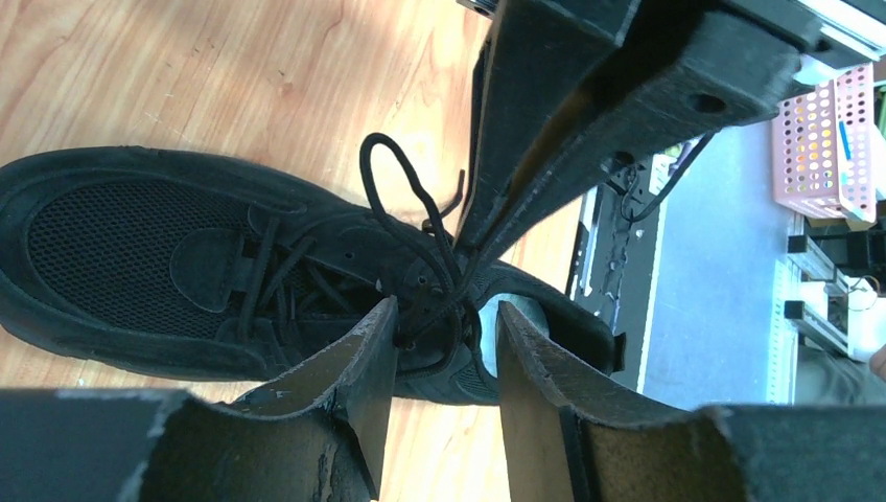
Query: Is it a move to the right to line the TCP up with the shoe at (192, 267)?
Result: No
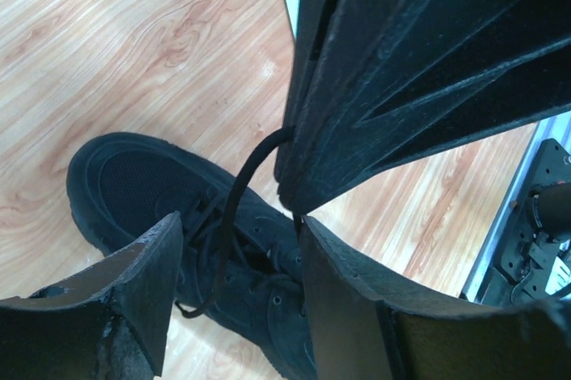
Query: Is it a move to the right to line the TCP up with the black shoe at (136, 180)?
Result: No
